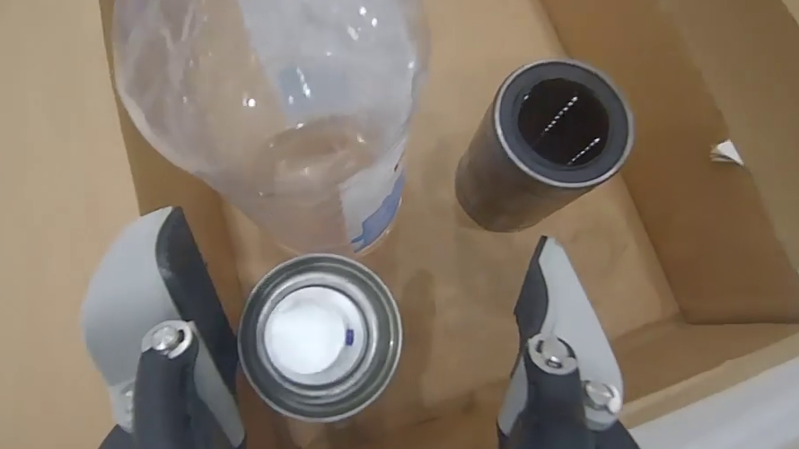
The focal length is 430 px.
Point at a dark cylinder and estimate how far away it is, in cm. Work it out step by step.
Pixel: (557, 129)
Opposite edges: (501, 85), (571, 200)
Span in the image = sqrt((571 - 501)**2 + (200 - 85)**2) = 135 px
Real span ~ 4.8 cm
Distance from the camera = focal length * real span / span in the image = 430 * 4.8 / 135 = 15.3 cm
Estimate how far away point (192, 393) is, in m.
0.087
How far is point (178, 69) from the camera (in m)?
0.071
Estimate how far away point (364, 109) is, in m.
0.083
